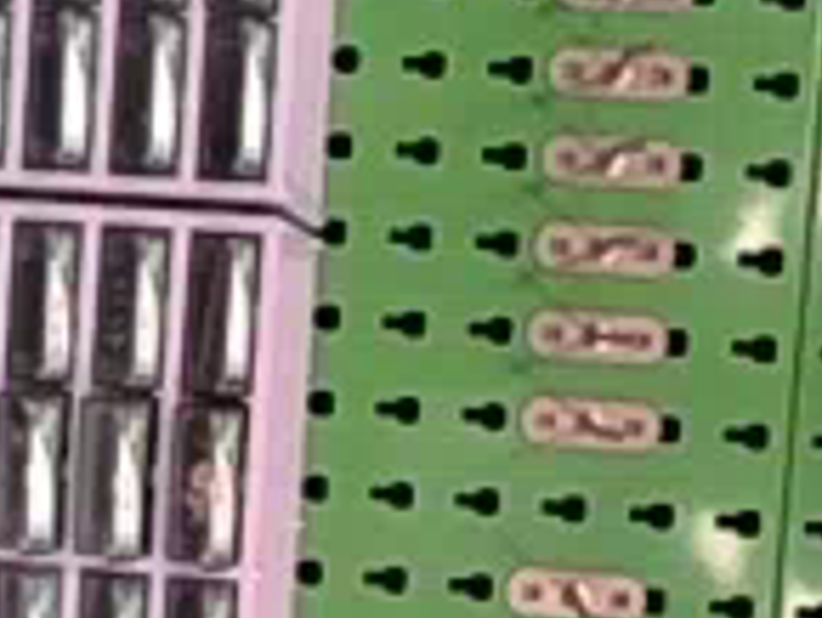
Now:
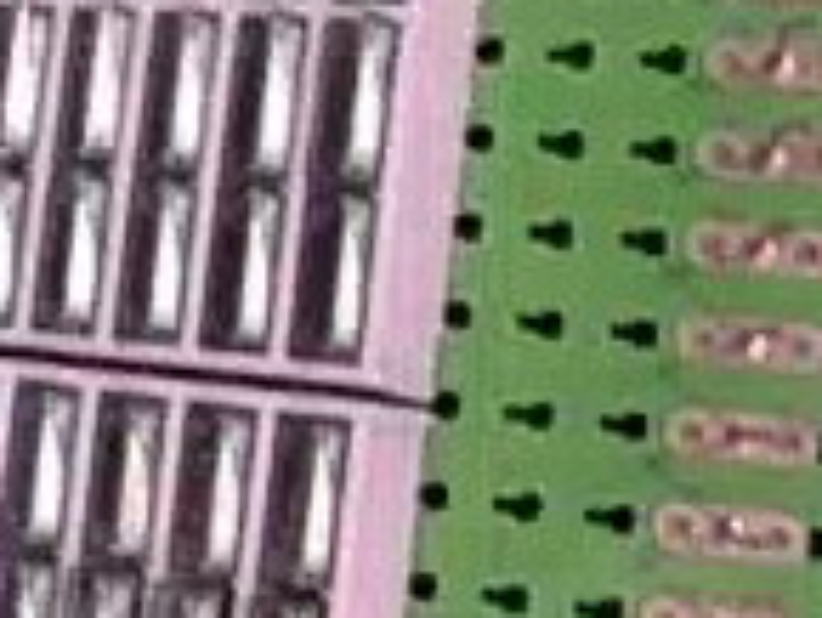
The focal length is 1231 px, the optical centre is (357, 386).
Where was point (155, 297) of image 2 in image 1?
[64, 126]
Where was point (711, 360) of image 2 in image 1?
[576, 178]
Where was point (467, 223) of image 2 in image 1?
[345, 57]
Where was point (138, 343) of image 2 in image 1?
[49, 171]
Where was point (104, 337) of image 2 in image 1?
[14, 167]
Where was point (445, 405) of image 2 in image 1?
[333, 231]
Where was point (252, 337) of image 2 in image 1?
[162, 160]
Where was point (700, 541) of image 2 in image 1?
[571, 346]
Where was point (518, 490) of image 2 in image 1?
[405, 307]
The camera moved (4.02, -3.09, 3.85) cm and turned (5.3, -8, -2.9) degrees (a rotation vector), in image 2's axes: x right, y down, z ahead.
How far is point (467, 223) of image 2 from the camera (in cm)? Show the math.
Same point in image 1: (345, 57)
Lens distortion: small
Corrected for the turn = (345, 57) rotated by (-5.3, 8, 2.9) degrees = (530, 178)
Disparity in x = 530 - 467 = 63 px
Pixels from centre = 530 - 357 = 173 px
Depth = (focal length * move right - pixels from centre * move ahead) / disparity = (1231 * 4.02 - 173 * 3.85) / 63 = (4948.62 - 666.05) / 63 = 4282.57 / 63 = 68.0 cm
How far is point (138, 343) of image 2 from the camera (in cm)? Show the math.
Same point in image 1: (49, 171)
Lens distortion: small
Corrected for the turn = (49, 171) rotated by (-5.3, 8, 2.9) degrees = (237, 280)
Disparity in x = 237 - 138 = 99 px
Pixels from centre = 237 - 357 = -120 px
Depth = (focal length * move right - pixels from centre * move ahead) / disparity = (1231 * 4.02 - (-120) * 3.85) / 99 = (4948.62 - (-462)) / 99 = 5410.62 / 99 = 54.7 cm
